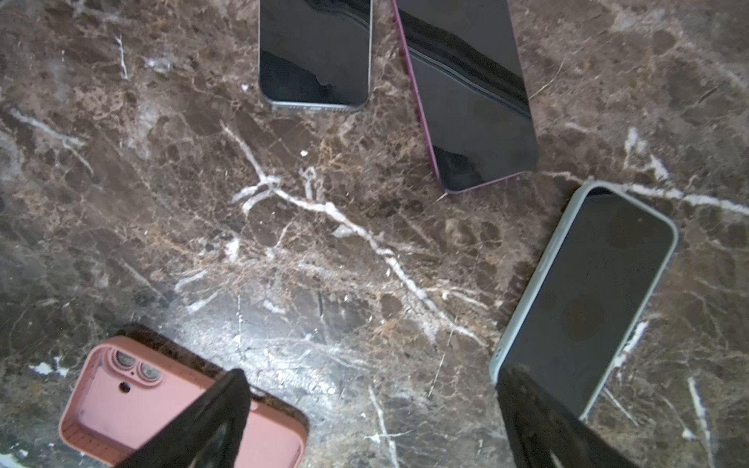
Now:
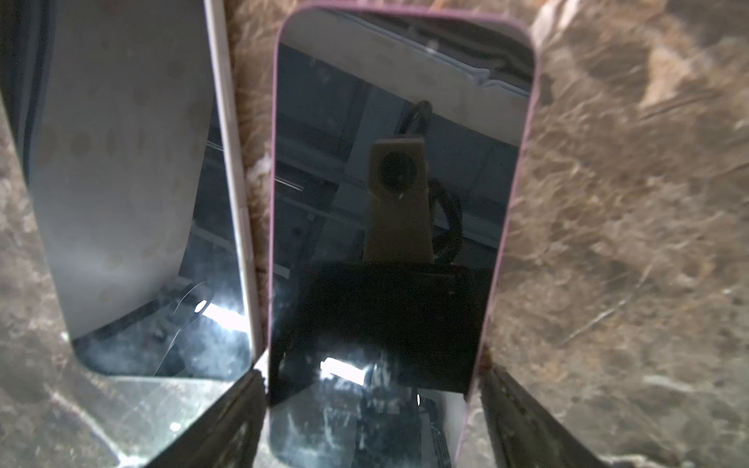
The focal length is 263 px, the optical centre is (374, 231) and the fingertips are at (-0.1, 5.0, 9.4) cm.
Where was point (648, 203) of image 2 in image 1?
[559, 31]
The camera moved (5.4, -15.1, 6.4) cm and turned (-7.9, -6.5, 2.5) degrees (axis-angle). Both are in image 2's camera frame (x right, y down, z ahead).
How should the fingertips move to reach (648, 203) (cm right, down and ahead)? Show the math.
Match in image 1: (559, 31)
Lens distortion: small, but non-square pixels can throw off triangulation
Depth ≈ 8.2 cm
Right of the camera = (x − centre x) × depth / focal length = (648 − 374) × 8.2 / 263 = 8.5 cm
Down from the camera = (y − centre y) × depth / focal length = (203 − 231) × 8.2 / 263 = -0.9 cm
From the fingertips = (right, down, depth) − fingertips = (8.5, -0.9, 8.2) − (-0.1, 5.0, 9.4) = (8.6, -5.9, -1.2) cm
If I closed now, would that point be between the fingertips? no
